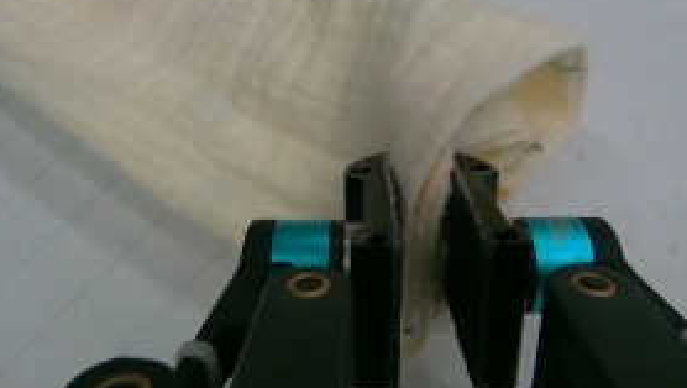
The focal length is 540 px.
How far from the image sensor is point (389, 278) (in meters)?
0.074

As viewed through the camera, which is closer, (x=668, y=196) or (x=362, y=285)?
(x=362, y=285)

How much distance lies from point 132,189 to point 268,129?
0.161 ft

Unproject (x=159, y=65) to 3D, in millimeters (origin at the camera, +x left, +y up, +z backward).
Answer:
(47, 33, -139)

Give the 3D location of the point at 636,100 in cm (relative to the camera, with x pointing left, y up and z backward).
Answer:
(-7.8, 2.5, -13.9)

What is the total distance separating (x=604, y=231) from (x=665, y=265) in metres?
0.054

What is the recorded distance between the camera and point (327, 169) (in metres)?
0.107

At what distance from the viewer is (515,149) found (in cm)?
11.3

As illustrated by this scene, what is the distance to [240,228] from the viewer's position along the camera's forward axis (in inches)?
4.41

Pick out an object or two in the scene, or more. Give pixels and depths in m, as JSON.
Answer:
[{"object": "cloth", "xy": [196, 70], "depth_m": 0.134}]

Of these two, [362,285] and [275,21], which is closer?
[362,285]

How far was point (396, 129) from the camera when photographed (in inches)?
3.89

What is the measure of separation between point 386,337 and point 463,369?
0.042 m

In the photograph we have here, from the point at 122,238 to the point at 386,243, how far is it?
9.0 cm

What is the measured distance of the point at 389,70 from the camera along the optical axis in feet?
0.342

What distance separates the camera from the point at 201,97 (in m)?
0.127

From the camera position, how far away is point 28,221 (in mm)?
145

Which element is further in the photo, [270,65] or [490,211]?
[270,65]
